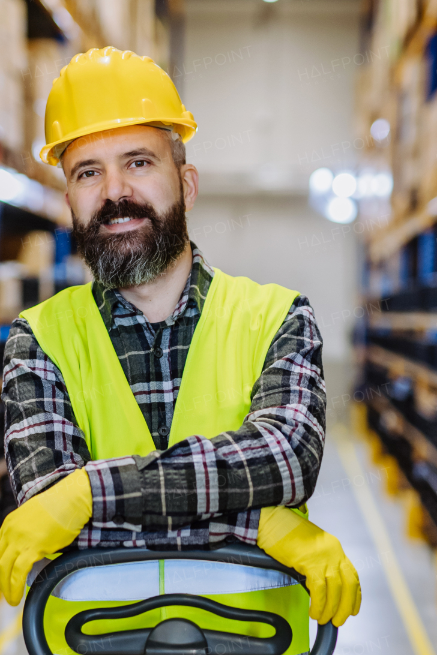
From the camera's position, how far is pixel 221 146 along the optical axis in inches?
623

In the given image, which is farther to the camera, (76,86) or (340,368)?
(340,368)

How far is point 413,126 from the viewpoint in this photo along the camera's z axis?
8.40 m

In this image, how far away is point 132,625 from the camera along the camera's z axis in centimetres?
186

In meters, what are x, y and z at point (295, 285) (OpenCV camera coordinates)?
(1.30, -0.72, 15.89)

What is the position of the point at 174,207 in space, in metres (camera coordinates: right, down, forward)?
(-0.10, -0.27, 2.07)

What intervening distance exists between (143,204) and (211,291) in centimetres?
24

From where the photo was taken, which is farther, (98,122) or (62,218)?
(62,218)

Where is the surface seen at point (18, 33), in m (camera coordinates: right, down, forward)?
(-1.36, -2.01, 6.19)

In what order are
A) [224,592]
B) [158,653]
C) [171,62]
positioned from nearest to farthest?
1. [158,653]
2. [224,592]
3. [171,62]

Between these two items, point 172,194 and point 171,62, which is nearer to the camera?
point 172,194

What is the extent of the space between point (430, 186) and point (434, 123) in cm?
46

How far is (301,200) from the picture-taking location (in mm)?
15741

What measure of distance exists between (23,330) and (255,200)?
13950 millimetres

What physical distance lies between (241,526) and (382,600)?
461cm

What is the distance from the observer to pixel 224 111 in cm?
1583

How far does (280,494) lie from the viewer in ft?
5.75

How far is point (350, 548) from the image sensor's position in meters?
7.42

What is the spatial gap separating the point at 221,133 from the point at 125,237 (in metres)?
14.2

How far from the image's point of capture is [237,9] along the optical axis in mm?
15871

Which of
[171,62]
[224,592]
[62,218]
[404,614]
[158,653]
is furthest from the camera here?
[171,62]

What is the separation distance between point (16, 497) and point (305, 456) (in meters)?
0.57

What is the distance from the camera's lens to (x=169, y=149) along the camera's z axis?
82.6 inches
